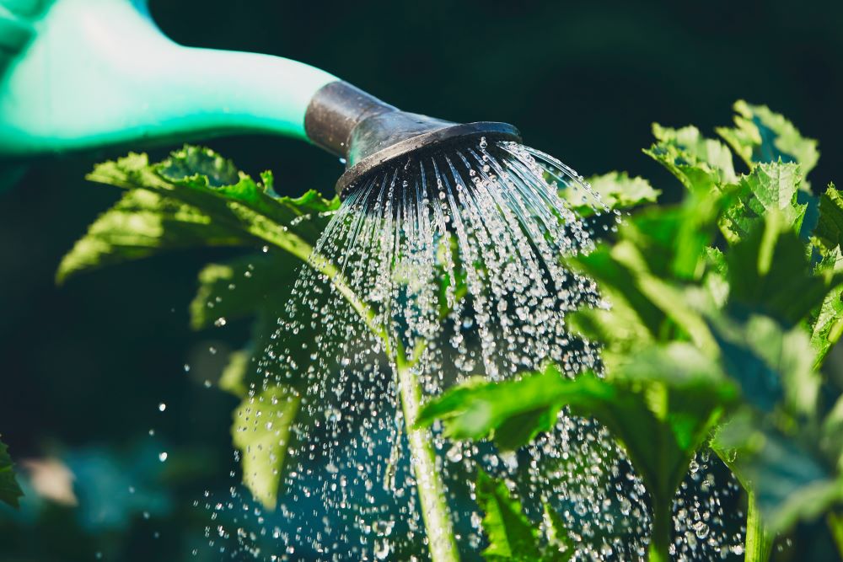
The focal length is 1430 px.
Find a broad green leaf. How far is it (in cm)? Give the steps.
Location: (619, 402)
Edges: (424, 407), (727, 404)
Size in pixels = √((727 − 424)² + (407 − 404)²) = 303 px
Actual size ≈ 11.9 cm
Distance = focal length × actual size ÷ size in pixels = 1430 × 11.9 ÷ 303 = 56.2 cm
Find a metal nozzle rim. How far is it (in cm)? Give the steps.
Location: (426, 145)
Edges: (336, 182), (513, 126)
Size in pixels = √((513 − 336)² + (182 − 126)²) = 186 px
Actual size ≈ 8.6 cm
Distance = focal length × actual size ÷ size in pixels = 1430 × 8.6 ÷ 186 = 66.1 cm
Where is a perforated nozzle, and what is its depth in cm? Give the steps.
Location: (382, 131)
Edges: (304, 126), (520, 140)
Size in pixels = √((520 − 304)² + (140 − 126)²) = 216 px
Actual size ≈ 10.6 cm
Distance = focal length × actual size ÷ size in pixels = 1430 × 10.6 ÷ 216 = 70.2 cm
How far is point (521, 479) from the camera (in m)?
0.99
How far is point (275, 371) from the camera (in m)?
1.02
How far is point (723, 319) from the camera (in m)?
0.49
